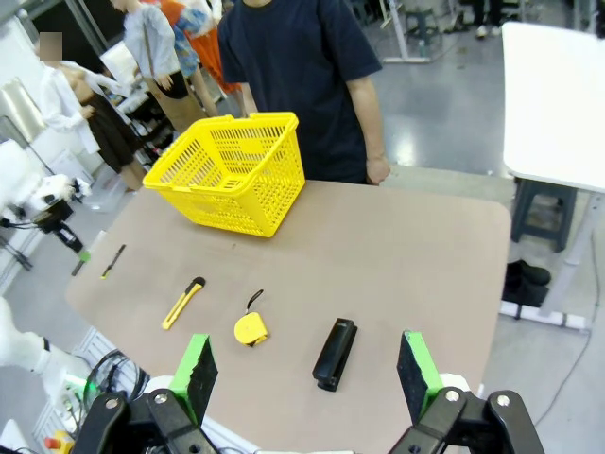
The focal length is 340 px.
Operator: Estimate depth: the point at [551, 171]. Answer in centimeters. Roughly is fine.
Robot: Approx. 64 cm
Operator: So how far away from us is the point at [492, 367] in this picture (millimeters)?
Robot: Approx. 1201 mm
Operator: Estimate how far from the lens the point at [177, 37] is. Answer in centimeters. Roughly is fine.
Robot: Approx. 214 cm
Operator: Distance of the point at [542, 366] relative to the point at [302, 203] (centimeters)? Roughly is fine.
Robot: Approx. 121 cm
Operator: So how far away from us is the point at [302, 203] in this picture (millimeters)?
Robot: Approx. 822 mm
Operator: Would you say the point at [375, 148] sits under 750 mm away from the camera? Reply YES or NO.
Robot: NO
